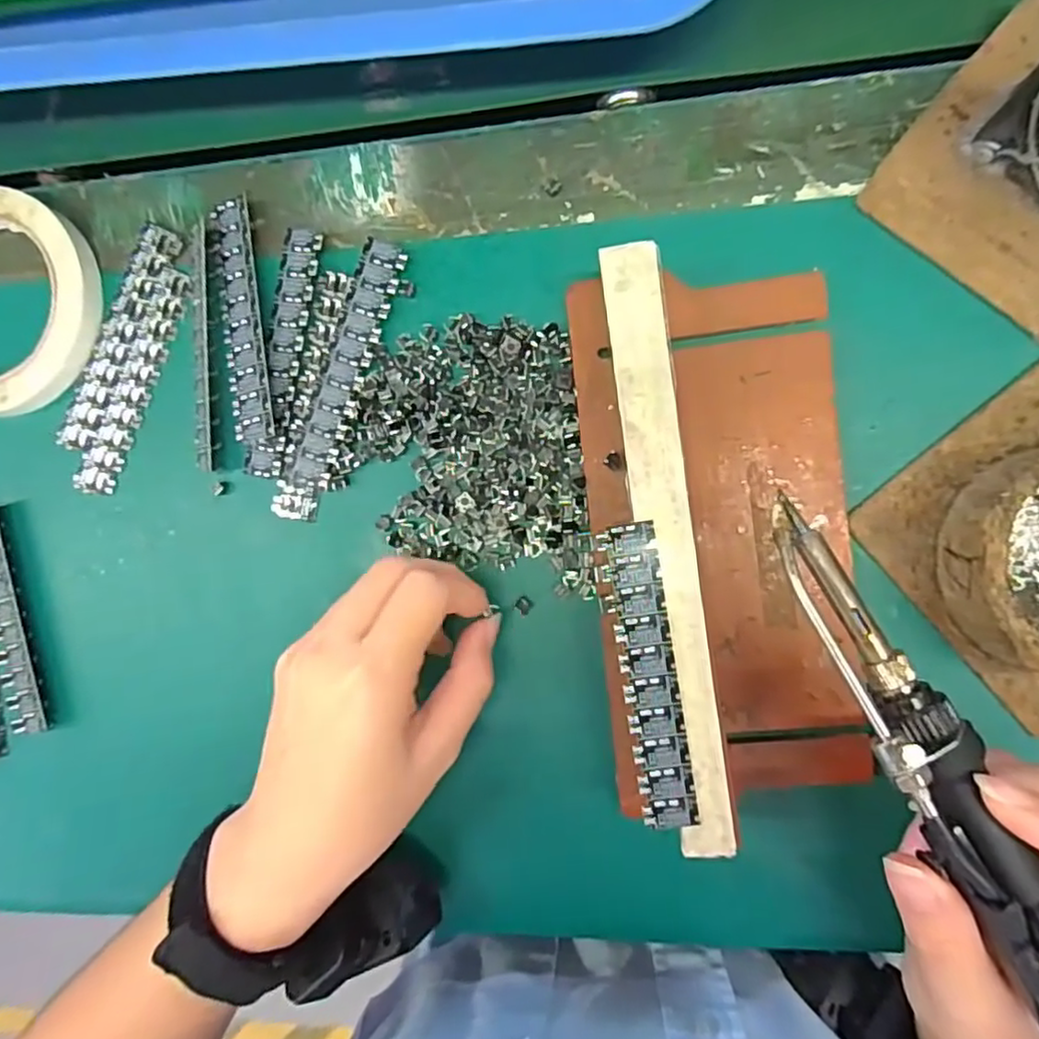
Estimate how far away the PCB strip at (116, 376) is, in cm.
30.5
